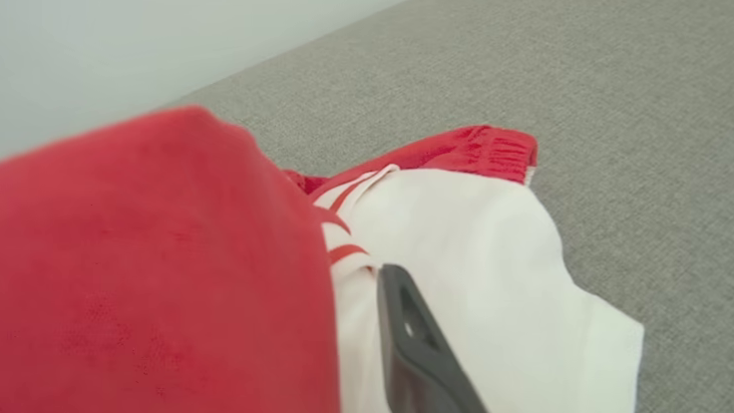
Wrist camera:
Q: Could you estimate how far the spot at [683, 321] is from the camera, in centimeters?
A: 18.1cm.
Q: The spot at [518, 89] or the spot at [542, 228], farther from camera?
A: The spot at [518, 89].
Q: How far would I have to move to get from the spot at [542, 228] to the spot at [642, 220] in a straight line, in centimeters?
A: 6.3cm.
Q: I'm trying to figure out how much farther back the spot at [197, 49] is than the spot at [642, 220]. Any idea, in centimeters?
A: 21.2cm.
